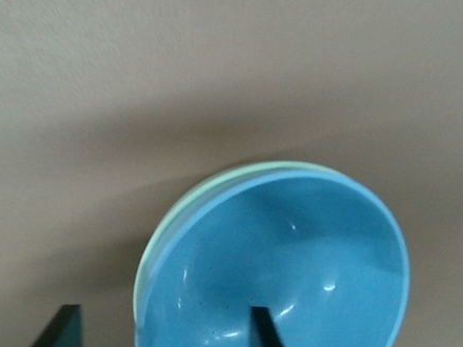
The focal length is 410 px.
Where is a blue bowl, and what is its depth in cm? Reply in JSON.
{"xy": [293, 281], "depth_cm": 23.5}
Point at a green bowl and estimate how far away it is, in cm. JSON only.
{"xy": [154, 241], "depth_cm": 19.1}
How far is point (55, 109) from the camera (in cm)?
21.0
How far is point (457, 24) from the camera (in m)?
0.229
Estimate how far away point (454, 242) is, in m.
0.262
